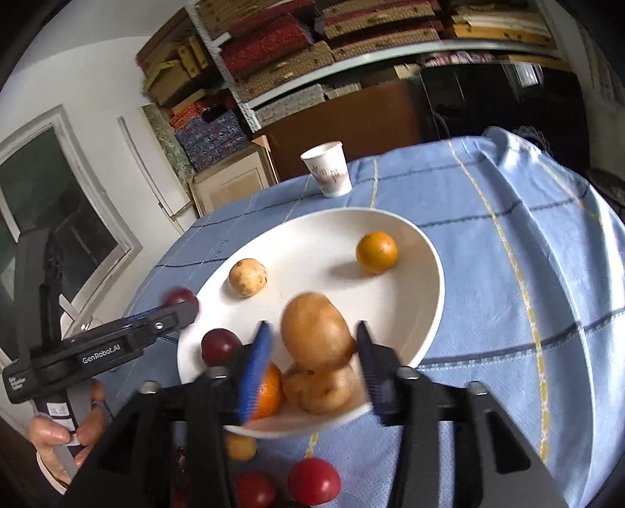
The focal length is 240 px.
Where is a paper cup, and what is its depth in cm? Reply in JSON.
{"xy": [328, 168], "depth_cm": 37.3}
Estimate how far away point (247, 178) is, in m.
1.283
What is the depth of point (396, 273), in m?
0.209
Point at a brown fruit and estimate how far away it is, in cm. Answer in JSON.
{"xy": [316, 337], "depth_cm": 10.7}
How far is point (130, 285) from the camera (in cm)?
108.7
